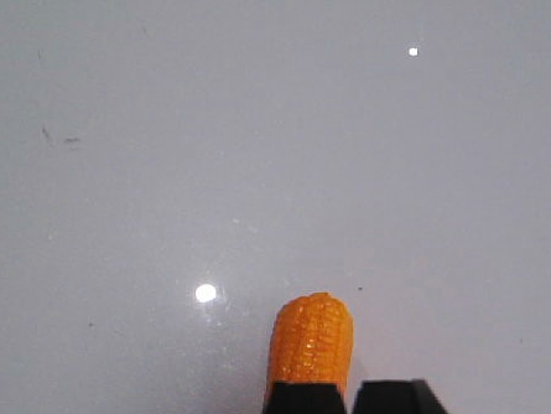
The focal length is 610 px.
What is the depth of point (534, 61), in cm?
50.9
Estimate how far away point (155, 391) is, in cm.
34.3
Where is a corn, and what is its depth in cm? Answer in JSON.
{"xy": [312, 332], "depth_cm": 31.6}
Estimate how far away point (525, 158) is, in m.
0.448
